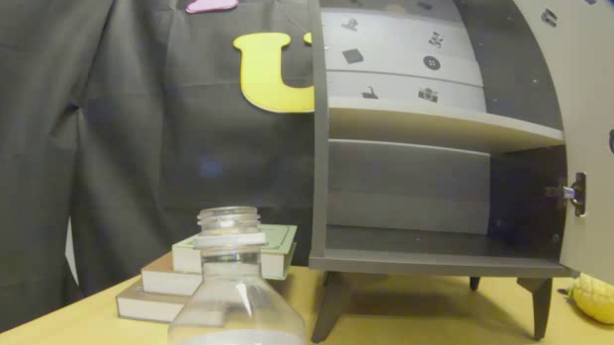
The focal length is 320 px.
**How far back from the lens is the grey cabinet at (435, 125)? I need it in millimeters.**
The depth is 427 millimeters.

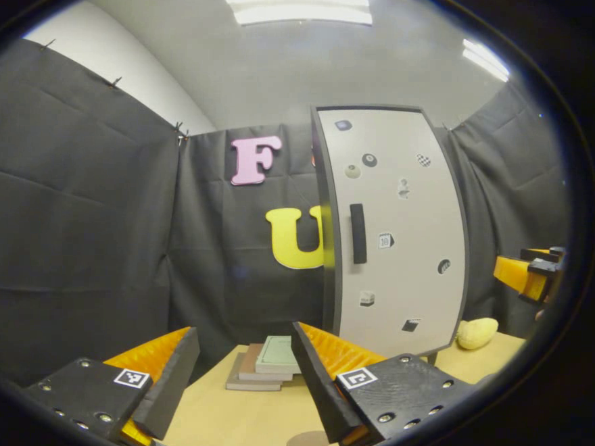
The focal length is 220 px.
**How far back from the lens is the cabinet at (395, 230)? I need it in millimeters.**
The depth is 479 millimeters.

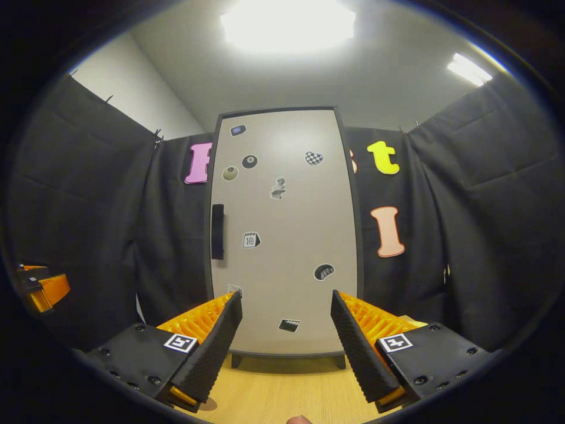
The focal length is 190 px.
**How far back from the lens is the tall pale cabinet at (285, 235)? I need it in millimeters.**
The depth is 420 millimeters.

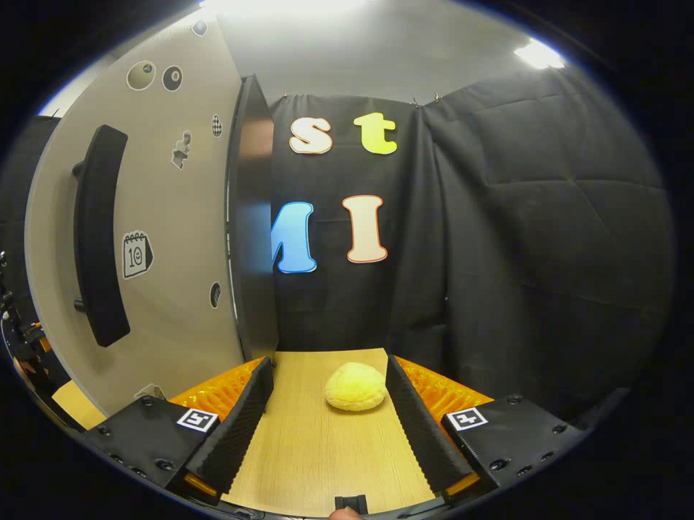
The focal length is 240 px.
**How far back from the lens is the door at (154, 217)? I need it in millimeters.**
The depth is 168 millimeters.

